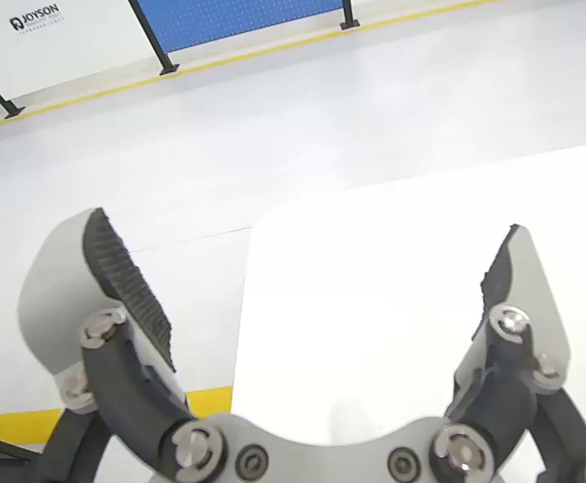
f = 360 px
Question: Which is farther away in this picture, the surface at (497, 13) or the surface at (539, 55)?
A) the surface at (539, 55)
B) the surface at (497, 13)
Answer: B

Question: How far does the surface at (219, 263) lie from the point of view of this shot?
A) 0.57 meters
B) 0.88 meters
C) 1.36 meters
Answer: C

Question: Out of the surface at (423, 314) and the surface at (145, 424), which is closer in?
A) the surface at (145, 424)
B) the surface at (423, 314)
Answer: A

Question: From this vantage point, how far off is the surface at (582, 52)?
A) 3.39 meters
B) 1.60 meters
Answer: B

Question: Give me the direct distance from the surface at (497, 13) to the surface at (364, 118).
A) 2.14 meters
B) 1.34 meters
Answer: B

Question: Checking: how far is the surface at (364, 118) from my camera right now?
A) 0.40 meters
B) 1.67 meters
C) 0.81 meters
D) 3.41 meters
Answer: B

